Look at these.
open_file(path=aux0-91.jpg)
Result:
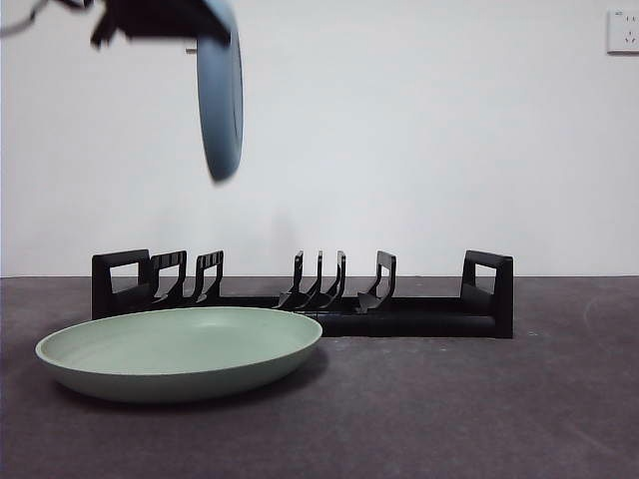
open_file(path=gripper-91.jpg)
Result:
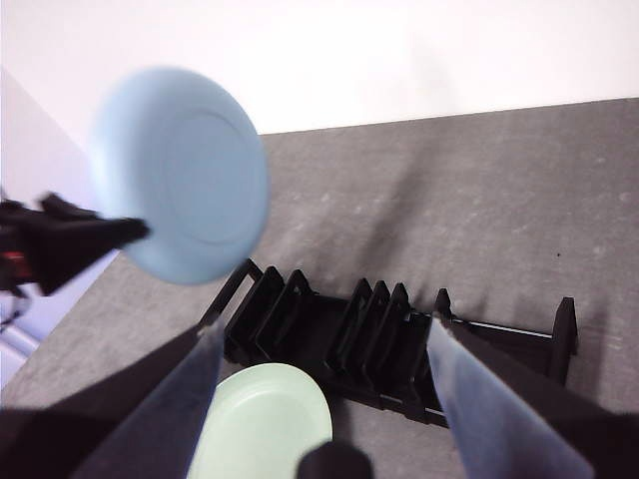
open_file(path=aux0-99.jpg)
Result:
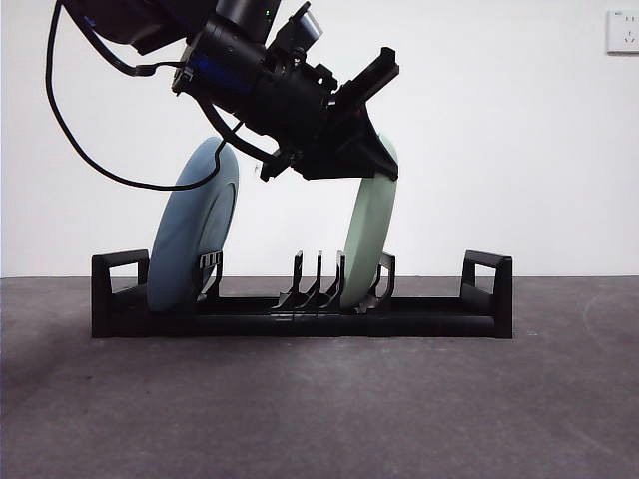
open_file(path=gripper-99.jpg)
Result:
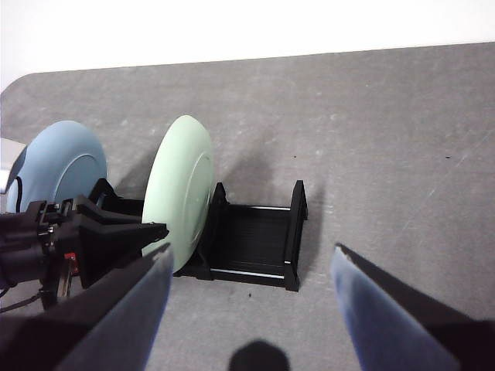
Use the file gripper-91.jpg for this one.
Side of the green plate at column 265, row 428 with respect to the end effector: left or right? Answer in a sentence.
With the gripper as reference, the green plate at column 265, row 428 sits to the left.

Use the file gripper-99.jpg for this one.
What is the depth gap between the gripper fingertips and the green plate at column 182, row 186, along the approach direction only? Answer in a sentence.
Moving straight along its axis, the tool tip reaches the level of the green plate at column 182, row 186 after 220 mm.

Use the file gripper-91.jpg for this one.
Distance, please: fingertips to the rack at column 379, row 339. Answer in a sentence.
Measured at the fingertips, my distance to the rack at column 379, row 339 is 318 mm.

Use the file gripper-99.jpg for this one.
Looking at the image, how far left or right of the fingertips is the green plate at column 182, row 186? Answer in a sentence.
The lateral shift required before the jaws line up with the green plate at column 182, row 186 is 73 mm to the left.

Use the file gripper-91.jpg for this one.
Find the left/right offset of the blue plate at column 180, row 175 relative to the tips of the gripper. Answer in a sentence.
In the left-right direction, the blue plate at column 180, row 175 is displaced from the claw by 125 mm to the left.

